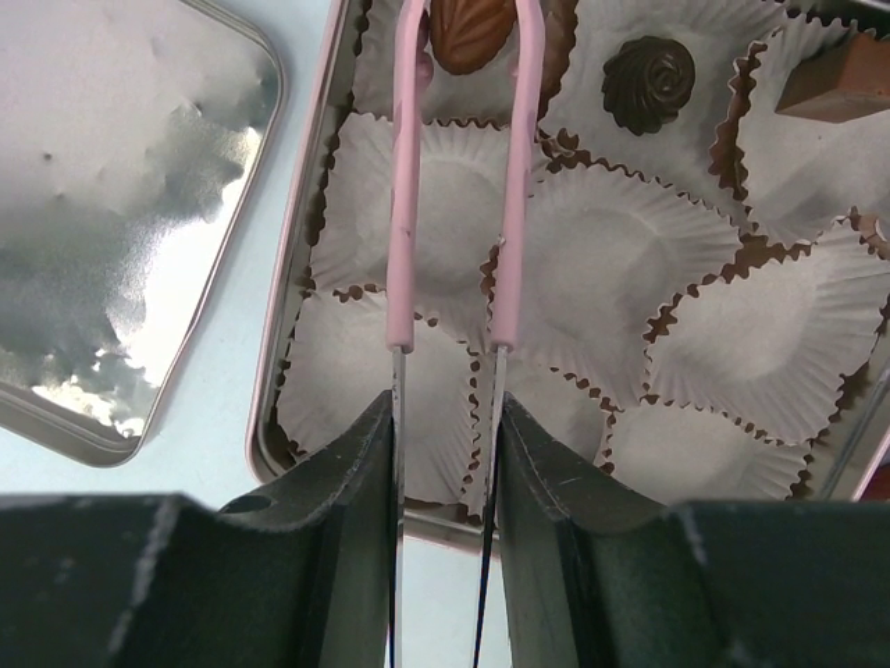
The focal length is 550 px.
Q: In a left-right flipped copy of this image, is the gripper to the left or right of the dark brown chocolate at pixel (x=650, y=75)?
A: right
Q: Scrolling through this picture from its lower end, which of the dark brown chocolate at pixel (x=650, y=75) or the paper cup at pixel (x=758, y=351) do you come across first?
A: the paper cup
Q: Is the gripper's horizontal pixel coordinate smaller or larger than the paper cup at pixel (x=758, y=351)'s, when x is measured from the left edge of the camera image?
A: smaller
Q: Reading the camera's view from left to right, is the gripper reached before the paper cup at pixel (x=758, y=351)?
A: yes
